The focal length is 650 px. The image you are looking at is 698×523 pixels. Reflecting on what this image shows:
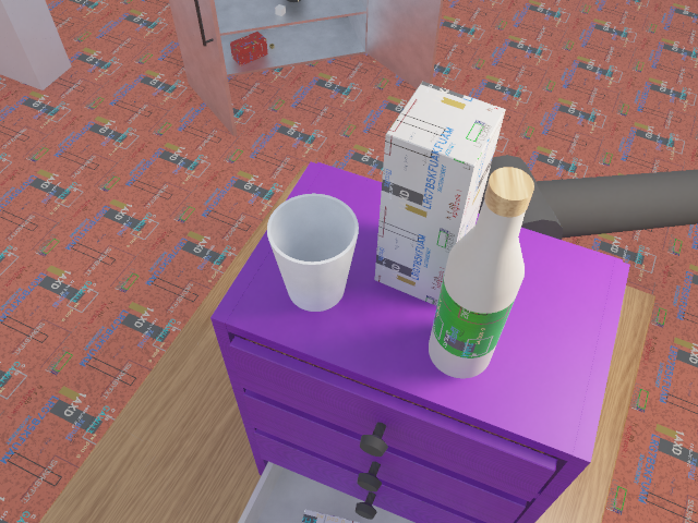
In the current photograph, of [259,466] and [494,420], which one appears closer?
[494,420]

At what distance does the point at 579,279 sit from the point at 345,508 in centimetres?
52.1

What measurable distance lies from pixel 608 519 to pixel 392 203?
1389 mm

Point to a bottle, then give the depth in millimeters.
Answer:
[481,279], 478 millimeters

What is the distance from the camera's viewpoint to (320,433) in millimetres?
726

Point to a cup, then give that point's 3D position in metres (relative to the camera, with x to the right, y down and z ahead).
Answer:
(313, 240), at (-0.034, -0.021, 0.640)

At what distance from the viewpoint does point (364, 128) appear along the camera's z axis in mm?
2411

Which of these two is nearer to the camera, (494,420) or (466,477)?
(494,420)

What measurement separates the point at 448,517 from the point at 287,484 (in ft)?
0.99

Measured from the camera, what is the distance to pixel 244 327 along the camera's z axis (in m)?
0.63

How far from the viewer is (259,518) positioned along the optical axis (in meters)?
0.96

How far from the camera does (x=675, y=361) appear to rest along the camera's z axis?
185.6 centimetres

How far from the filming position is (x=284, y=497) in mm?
975

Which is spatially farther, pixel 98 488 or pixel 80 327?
pixel 80 327

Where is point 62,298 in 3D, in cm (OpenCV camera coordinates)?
(-84.4, 10.8, 196.4)

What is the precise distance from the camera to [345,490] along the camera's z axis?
33.83 inches

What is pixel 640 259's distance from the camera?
2.07 m

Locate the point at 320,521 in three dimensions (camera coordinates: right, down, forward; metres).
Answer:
(-0.041, 0.369, 0.927)

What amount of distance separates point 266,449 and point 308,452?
0.247ft

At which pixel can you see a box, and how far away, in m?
(432, 185), 0.517 m
